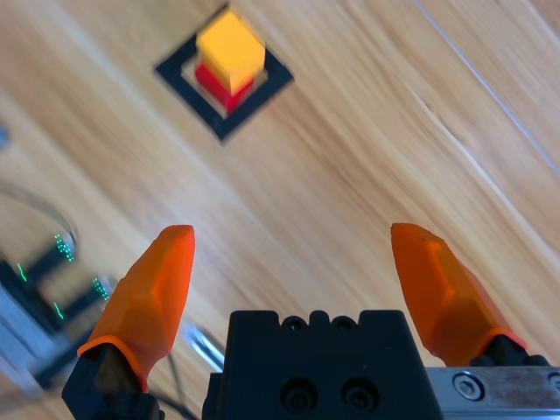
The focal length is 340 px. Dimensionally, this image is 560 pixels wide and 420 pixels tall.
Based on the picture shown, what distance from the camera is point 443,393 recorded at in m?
0.072

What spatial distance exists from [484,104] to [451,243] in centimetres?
15.8

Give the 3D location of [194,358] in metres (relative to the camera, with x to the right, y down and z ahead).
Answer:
(-0.087, 0.144, 0.348)

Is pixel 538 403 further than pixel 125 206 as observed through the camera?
No

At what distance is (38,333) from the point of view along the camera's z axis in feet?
1.028

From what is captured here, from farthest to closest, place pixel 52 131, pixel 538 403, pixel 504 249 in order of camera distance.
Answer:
pixel 504 249
pixel 52 131
pixel 538 403

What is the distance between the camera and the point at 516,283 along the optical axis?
38.4cm

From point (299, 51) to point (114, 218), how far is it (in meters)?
0.253

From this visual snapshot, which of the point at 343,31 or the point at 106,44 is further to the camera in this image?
the point at 343,31

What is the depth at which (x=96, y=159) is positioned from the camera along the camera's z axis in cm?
33.4

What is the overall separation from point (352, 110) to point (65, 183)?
297 millimetres

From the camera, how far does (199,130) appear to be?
13.55 inches

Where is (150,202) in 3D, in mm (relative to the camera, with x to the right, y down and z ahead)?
(-129, -15, 340)

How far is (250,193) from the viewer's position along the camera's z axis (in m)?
0.351

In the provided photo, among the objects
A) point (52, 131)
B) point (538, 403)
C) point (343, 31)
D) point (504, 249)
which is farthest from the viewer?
point (504, 249)

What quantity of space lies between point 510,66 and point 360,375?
439 mm

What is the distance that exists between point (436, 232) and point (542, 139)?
163mm

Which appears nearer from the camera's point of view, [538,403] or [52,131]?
[538,403]

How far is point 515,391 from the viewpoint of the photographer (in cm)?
7.3

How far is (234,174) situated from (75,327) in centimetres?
21.5

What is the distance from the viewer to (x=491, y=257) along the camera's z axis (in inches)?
14.97

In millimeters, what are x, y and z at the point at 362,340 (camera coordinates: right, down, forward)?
(18, 27, 75)

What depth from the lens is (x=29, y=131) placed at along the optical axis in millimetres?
327
